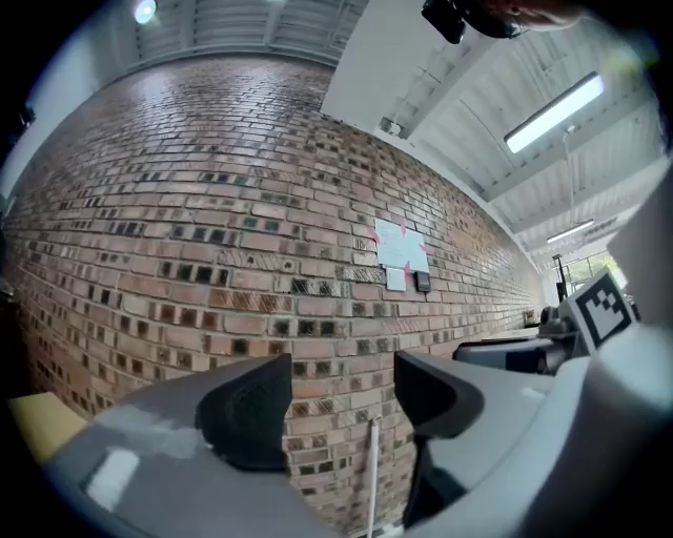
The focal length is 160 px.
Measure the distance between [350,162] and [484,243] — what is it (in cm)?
132.5

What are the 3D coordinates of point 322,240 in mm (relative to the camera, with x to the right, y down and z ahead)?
(-69, -117, 533)

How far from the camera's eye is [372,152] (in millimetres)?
819

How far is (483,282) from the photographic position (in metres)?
0.931

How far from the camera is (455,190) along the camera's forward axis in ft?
3.872

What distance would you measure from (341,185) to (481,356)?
717mm

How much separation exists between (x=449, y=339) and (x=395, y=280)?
16.55 inches

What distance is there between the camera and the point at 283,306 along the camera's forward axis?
42.9cm

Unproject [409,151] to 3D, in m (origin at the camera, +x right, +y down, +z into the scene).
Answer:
(0.539, -0.988, 1.040)

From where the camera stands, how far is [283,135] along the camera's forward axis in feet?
1.997

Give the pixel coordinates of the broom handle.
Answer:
(372, 476)

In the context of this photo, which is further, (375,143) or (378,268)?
(375,143)

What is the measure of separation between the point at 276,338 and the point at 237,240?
31.4cm

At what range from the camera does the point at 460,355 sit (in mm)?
122

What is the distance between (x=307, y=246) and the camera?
0.506 m

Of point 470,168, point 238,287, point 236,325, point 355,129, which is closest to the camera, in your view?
point 236,325

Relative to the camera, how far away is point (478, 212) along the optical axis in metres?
1.311

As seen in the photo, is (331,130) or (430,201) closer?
(331,130)
